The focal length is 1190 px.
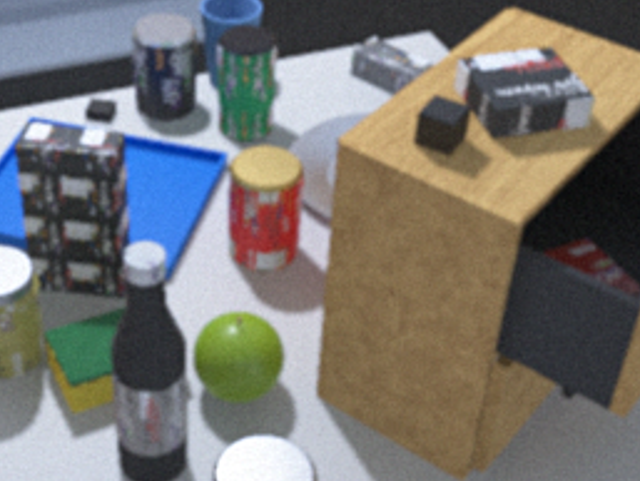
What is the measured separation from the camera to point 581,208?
108.3 cm

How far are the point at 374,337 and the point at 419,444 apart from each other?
0.108m

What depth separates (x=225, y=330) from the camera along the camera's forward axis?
1.038 m

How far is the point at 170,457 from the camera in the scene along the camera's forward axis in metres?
0.980

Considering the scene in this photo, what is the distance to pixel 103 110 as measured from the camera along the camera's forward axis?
1.393 m

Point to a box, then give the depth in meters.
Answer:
(524, 93), 0.924 meters

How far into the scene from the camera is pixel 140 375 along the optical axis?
0.909 m

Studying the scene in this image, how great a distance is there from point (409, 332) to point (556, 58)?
24.7cm

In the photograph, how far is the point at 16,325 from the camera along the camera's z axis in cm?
103.3

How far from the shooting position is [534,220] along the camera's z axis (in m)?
1.048

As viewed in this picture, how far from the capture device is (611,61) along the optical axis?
1.021 meters

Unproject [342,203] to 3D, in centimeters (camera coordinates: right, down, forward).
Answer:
(1.7, -2.9, 93.8)

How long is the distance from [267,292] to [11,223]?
0.289 meters

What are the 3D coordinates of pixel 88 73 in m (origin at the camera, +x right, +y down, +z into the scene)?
(-0.559, -0.404, 2.841)

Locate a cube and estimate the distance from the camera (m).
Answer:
(442, 125), 0.888 m
